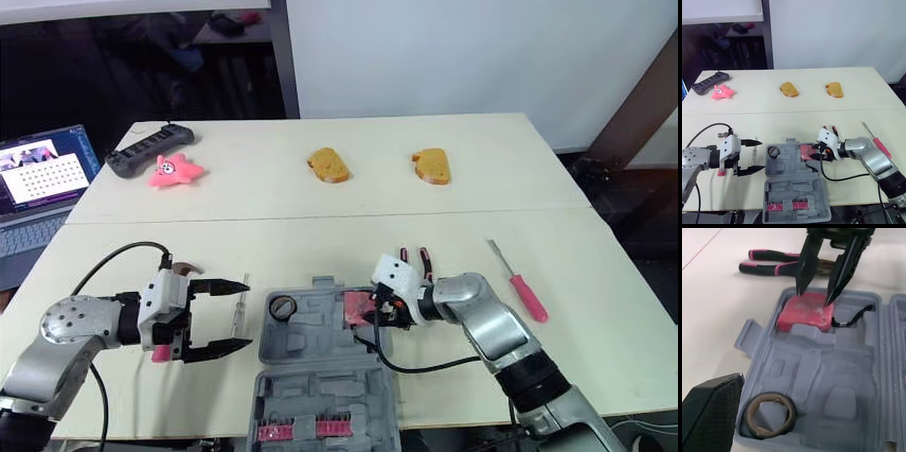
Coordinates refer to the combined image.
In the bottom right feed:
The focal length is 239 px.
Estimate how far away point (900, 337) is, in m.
0.237
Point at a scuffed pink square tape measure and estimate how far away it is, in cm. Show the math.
Position in the image: (804, 314)
Opposite edges: (781, 311), (833, 311)
Apparent span = 833 − 781 = 52 px
Real span ≈ 5.7 cm
Distance from the camera = focal length × real span / apparent span = 239 × 5.7 / 52 = 26.2 cm
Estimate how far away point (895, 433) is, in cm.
17.5
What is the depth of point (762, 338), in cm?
24.2
